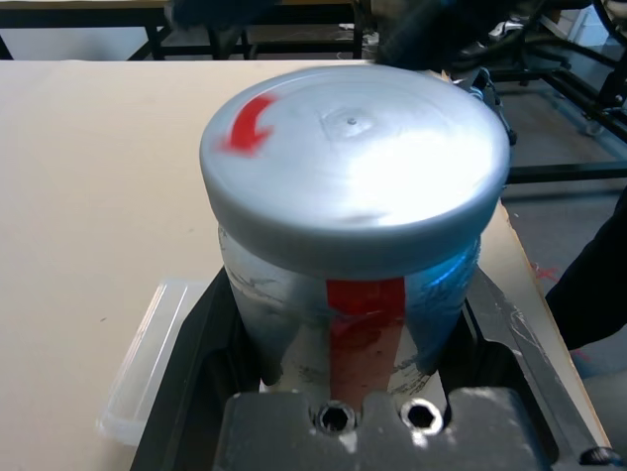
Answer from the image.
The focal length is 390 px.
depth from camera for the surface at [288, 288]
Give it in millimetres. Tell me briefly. Roughly 66 mm.
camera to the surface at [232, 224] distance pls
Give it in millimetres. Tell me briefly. Roughly 62 mm.
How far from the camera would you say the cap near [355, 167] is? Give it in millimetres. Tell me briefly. 62 mm or so.
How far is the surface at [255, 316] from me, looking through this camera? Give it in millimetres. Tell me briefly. 79 mm from the camera.
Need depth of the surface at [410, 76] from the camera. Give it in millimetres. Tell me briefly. About 83 mm from the camera.
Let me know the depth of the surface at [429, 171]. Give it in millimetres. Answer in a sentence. That's 61 mm.
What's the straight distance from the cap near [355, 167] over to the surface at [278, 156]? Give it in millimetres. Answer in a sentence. They're about 13 mm apart.
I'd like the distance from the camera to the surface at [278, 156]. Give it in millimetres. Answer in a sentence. It's roughly 65 mm from the lens.
